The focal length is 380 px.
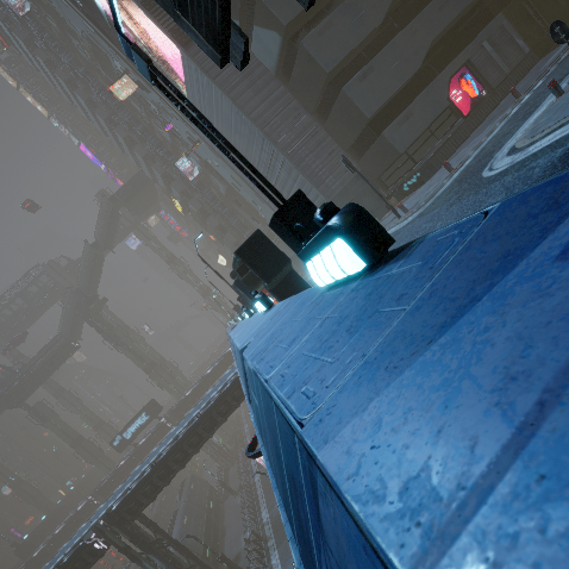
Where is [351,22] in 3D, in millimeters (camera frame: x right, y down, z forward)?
(3555, -13368, 20957)

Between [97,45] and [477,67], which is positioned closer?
[477,67]

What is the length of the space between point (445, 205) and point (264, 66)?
661 inches

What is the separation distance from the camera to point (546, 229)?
3.28 ft

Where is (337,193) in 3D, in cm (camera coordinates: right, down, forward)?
(335, -549, 2408)

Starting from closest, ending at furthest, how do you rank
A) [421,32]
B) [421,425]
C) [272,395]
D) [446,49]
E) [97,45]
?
1. [421,425]
2. [272,395]
3. [421,32]
4. [446,49]
5. [97,45]

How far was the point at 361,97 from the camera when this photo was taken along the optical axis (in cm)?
2059

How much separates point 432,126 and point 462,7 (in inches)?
268

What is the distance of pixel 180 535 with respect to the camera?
111 ft

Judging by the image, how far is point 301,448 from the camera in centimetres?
128

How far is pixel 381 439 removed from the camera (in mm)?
831

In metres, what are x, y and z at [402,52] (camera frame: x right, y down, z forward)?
(6.36, -12.14, 21.24)

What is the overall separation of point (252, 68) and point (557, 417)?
88.4ft

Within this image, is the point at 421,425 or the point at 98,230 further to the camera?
the point at 98,230

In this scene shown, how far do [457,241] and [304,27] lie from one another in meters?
24.5

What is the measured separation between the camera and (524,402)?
0.58m

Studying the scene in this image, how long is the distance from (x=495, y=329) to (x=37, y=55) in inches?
2463

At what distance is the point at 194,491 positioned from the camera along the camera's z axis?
44073 mm

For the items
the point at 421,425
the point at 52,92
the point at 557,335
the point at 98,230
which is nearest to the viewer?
the point at 557,335

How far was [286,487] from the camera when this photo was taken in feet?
6.87

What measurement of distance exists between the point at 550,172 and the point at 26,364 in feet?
208

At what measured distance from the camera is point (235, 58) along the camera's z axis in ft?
16.3

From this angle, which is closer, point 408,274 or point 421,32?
point 408,274
